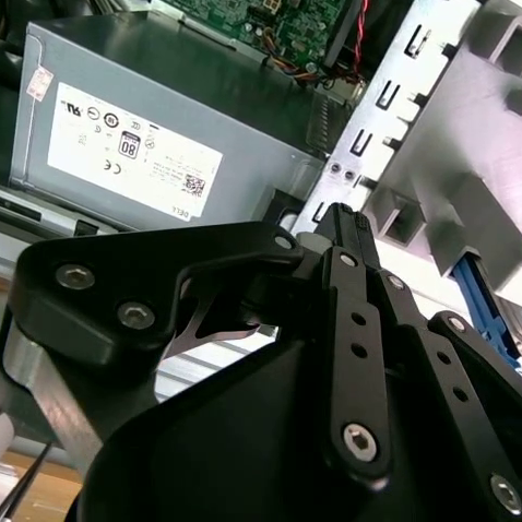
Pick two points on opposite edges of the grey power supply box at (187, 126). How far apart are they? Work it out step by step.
Actual size ≈ 13.3 cm
Edge pixels: (19, 106), (305, 140)
Size in pixels = √((305 − 19)² + (140 − 106)²) = 288 px
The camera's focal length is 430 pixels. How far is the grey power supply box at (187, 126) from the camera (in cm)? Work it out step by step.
Distance from the camera = focal length × actual size ÷ size in pixels = 430 × 13.3 ÷ 288 = 19.9 cm
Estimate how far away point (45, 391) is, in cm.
7.5
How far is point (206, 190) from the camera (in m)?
0.21
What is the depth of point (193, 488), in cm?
5.5
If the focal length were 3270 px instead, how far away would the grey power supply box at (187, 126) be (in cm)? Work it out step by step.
Distance from the camera = focal length × actual size ÷ size in pixels = 3270 × 13.3 ÷ 288 = 151.0 cm
